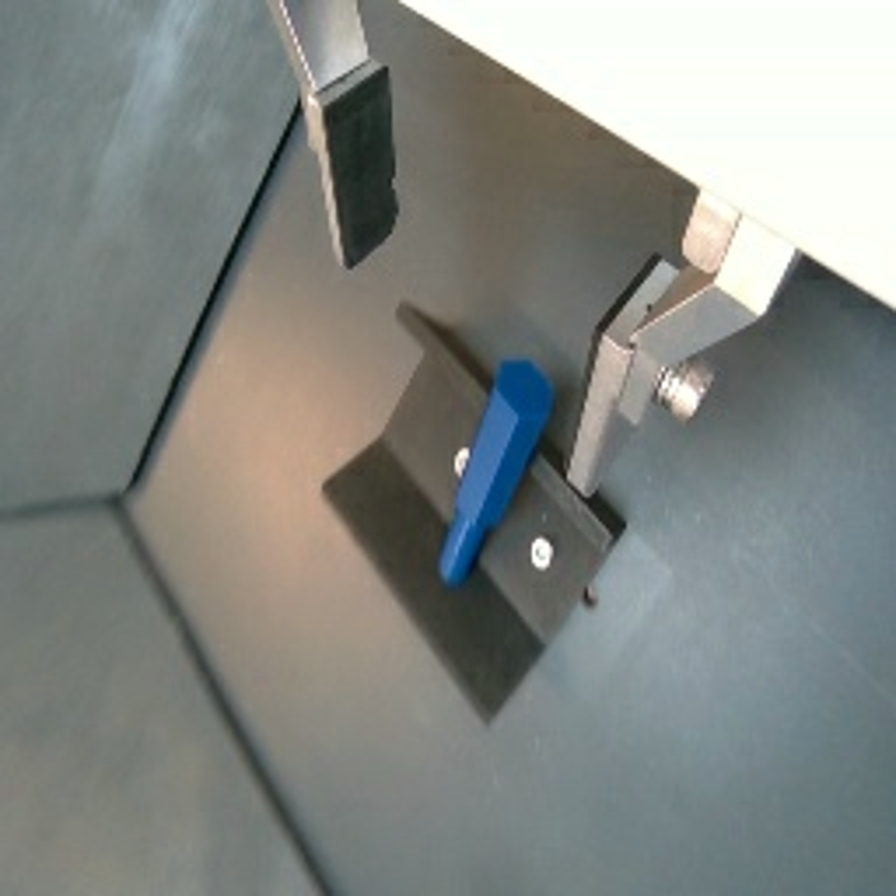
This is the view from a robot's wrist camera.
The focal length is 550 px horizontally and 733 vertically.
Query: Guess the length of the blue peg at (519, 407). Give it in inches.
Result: It comes to about 4 in.
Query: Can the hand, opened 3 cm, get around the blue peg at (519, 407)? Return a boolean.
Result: True
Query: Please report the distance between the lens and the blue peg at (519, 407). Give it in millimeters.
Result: Its depth is about 187 mm.
